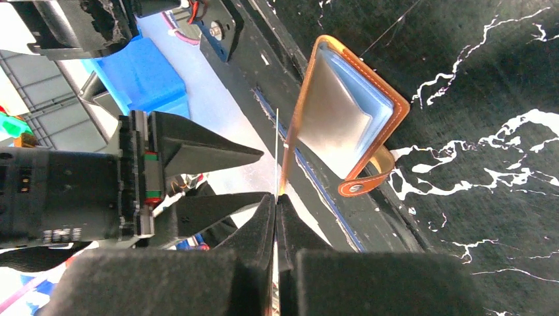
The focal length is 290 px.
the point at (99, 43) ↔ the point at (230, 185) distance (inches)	15.7
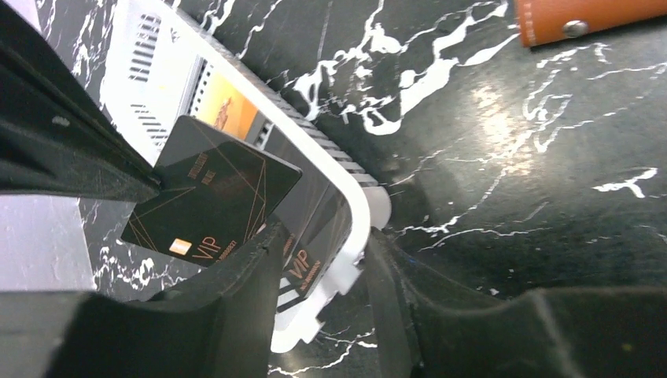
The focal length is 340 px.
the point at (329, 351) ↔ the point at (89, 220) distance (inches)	16.9
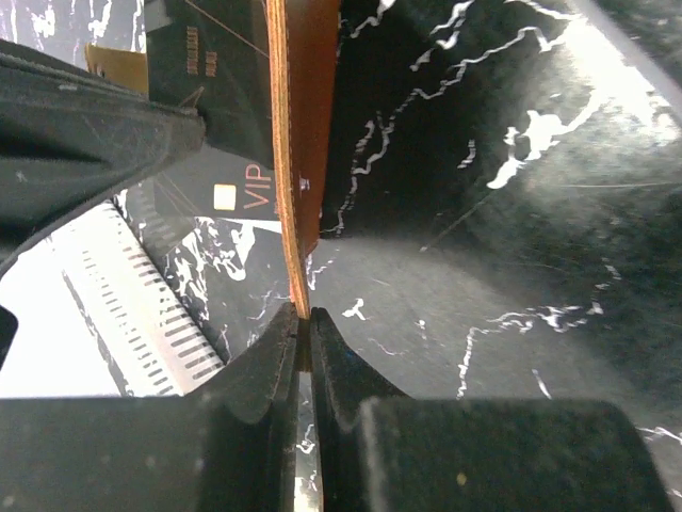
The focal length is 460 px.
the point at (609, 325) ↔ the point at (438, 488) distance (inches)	4.7
